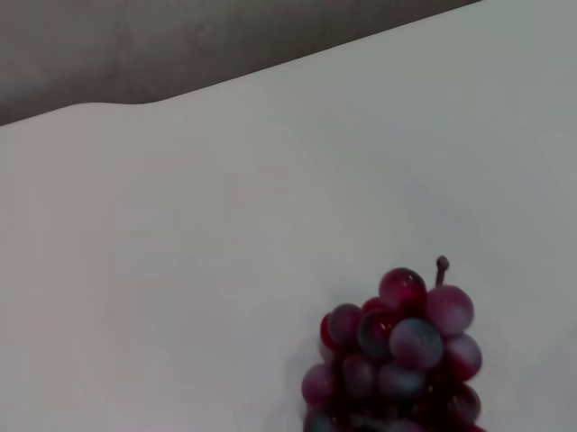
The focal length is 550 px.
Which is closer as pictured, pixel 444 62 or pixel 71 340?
pixel 71 340

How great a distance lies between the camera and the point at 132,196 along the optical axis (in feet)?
1.11

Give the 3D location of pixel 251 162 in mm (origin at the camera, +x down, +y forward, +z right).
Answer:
(-36, 355, -20)

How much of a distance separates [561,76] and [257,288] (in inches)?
11.07

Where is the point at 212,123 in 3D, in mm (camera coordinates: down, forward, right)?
(-66, 381, -49)

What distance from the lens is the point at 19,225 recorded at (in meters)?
0.33

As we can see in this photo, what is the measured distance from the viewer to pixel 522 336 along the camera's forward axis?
268 mm

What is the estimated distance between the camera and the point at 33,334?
0.28 m

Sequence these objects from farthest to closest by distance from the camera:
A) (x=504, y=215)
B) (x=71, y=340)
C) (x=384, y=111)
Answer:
(x=384, y=111)
(x=504, y=215)
(x=71, y=340)

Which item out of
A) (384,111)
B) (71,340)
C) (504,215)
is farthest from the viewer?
(384,111)

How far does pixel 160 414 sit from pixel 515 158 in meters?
0.26

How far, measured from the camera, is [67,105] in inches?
15.91

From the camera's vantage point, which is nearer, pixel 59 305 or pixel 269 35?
pixel 59 305

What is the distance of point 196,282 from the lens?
296 millimetres

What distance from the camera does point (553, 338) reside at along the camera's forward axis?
266 millimetres

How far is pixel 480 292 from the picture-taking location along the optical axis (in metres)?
0.28

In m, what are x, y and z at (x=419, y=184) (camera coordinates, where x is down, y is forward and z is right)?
(-0.021, 0.337, 0.084)

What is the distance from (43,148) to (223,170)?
123 millimetres

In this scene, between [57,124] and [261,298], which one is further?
[57,124]

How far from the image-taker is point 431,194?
0.33m

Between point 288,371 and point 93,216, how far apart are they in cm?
15.3

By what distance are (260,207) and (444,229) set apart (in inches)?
4.24

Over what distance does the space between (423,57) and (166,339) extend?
0.945 ft
